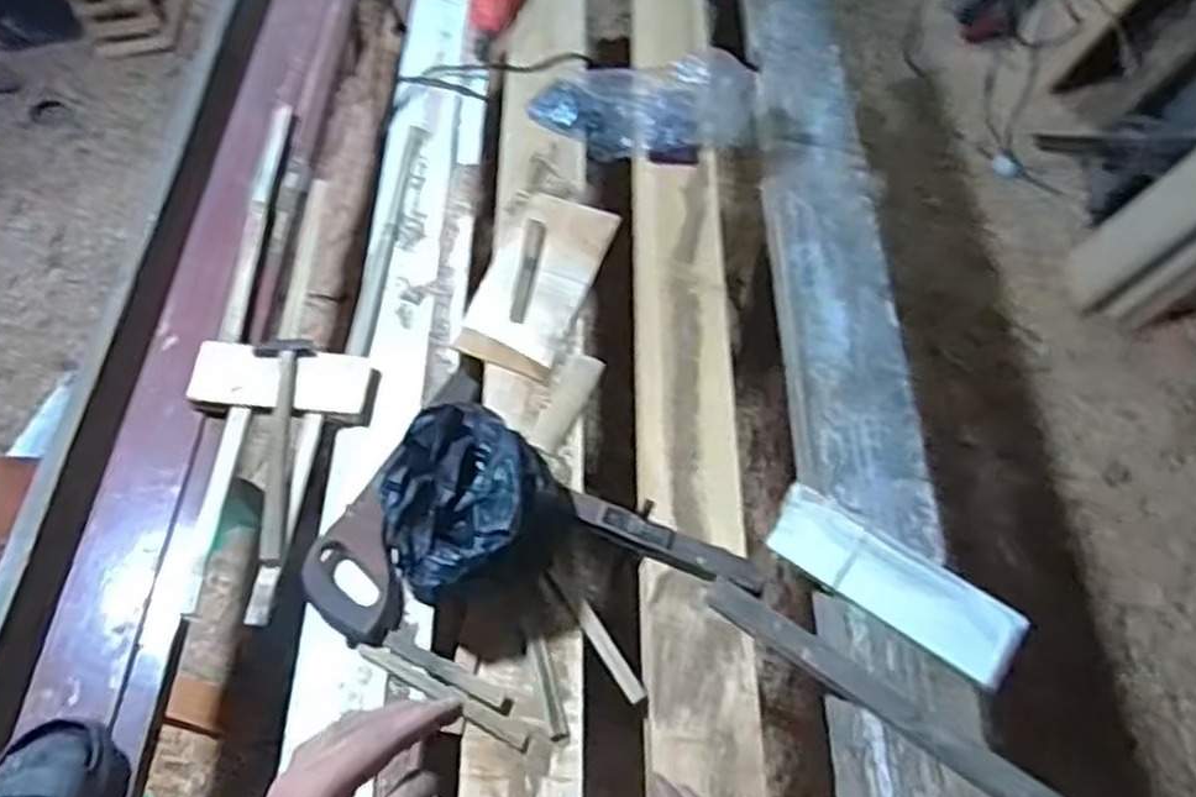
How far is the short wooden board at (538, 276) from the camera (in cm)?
120.4
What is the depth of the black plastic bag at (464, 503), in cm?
97.3
